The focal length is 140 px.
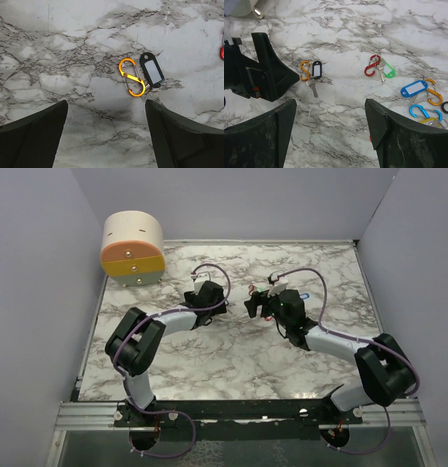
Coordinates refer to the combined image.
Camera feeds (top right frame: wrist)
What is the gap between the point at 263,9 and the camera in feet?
1.467

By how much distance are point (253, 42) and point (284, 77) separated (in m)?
0.075

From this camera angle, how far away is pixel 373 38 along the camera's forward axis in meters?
0.322

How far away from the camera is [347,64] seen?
1.012 ft

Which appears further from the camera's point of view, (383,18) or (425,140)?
(383,18)

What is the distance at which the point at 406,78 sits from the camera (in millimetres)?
271

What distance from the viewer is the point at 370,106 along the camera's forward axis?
13.3 centimetres

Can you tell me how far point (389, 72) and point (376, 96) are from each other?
0.060 metres

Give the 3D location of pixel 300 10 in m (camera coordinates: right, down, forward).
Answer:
(-0.108, -0.222, 0.411)

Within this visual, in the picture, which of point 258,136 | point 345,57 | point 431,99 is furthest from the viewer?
point 345,57

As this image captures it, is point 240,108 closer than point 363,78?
No

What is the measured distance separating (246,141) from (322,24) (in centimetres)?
36.0

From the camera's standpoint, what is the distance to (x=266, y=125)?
0.086 m

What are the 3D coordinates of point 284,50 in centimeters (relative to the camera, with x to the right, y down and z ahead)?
(-13.8, -9.1, 36.1)

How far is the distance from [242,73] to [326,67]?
0.167 metres

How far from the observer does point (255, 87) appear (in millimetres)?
213

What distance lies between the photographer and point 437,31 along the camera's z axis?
298mm
